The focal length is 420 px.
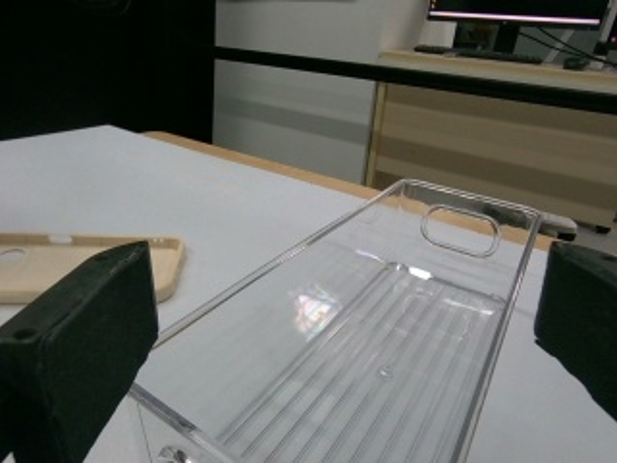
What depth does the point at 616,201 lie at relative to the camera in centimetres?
122.2

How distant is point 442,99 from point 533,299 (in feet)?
3.98

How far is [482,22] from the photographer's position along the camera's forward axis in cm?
157.9

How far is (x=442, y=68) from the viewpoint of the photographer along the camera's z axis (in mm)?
1336

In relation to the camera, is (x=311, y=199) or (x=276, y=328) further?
(x=311, y=199)

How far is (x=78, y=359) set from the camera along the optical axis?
0.06m

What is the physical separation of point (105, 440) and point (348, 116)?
1501 mm

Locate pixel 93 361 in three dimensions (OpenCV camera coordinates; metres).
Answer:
(-0.035, 0.021, 0.069)

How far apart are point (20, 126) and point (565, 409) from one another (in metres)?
1.50

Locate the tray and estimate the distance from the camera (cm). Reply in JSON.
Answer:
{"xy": [363, 328], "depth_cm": 26.4}

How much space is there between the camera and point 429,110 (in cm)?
142.5

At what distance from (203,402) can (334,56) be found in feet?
4.88

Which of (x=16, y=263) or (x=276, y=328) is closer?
(x=276, y=328)

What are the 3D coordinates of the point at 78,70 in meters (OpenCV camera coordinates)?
(-0.747, -0.523, 1.346)

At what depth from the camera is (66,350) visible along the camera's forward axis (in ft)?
0.20

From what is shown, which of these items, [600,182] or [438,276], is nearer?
[438,276]

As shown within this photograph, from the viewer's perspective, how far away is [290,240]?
37.3cm

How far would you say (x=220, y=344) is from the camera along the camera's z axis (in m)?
0.18
